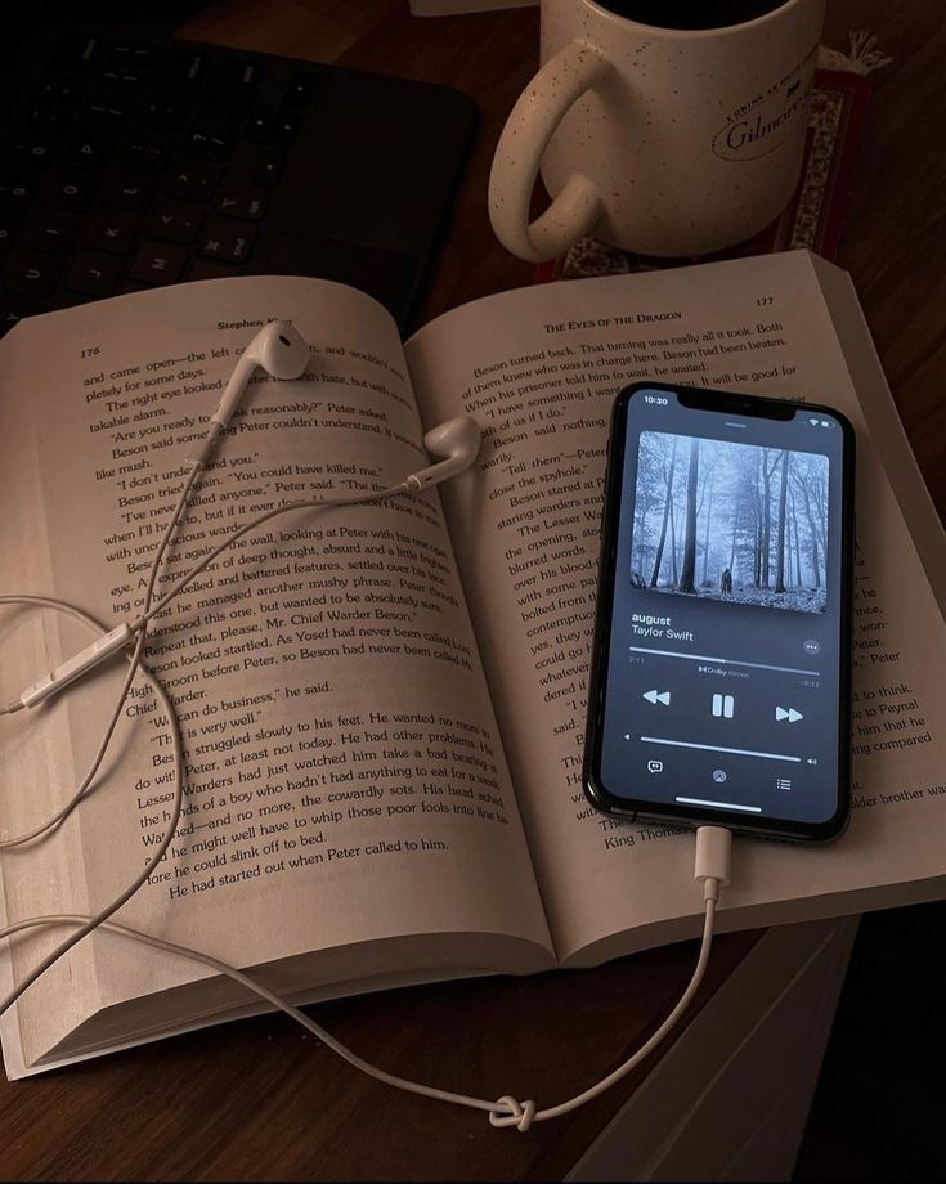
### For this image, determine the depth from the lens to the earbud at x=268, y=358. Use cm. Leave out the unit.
61.1

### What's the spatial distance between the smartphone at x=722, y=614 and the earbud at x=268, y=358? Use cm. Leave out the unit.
16.2

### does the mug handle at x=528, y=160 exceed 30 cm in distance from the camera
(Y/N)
Y.

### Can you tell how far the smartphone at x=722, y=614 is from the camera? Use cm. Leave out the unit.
59.5

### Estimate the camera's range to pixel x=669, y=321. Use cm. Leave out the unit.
65.0

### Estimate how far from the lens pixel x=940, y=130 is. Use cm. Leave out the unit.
71.0

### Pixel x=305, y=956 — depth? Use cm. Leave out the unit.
54.7

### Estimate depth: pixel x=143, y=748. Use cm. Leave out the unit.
57.0

